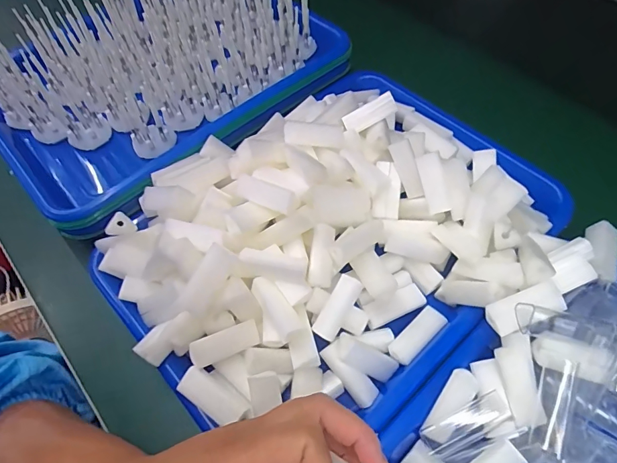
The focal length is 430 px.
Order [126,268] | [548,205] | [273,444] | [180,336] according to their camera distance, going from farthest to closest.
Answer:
[548,205] → [126,268] → [180,336] → [273,444]

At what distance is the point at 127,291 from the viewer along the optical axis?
312 mm

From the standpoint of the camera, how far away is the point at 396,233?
333 millimetres

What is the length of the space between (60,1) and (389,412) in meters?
0.47

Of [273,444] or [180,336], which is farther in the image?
[180,336]

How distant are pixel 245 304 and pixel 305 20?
309 mm

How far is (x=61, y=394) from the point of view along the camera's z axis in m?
0.31

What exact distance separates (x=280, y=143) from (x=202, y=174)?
6.6 cm

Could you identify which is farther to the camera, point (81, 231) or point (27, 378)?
point (81, 231)

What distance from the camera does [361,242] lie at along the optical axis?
0.33 metres

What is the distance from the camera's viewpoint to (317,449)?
185mm

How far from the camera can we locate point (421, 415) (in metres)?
0.27

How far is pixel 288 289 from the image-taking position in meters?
0.29

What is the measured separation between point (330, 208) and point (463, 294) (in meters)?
0.11

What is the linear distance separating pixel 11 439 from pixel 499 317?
303mm

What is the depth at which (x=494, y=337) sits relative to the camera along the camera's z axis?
27.7 centimetres

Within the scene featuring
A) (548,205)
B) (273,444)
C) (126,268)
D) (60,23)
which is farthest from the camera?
(60,23)

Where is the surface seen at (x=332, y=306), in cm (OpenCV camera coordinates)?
(1.7, 5.3, 29.9)

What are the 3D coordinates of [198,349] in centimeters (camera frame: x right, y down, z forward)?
(-7.1, 7.6, 27.6)

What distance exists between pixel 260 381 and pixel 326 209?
12.8 centimetres

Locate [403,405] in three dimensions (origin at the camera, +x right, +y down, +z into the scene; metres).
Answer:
(0.061, 0.112, 0.274)

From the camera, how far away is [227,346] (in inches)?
11.17

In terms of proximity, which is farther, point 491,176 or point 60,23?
point 60,23
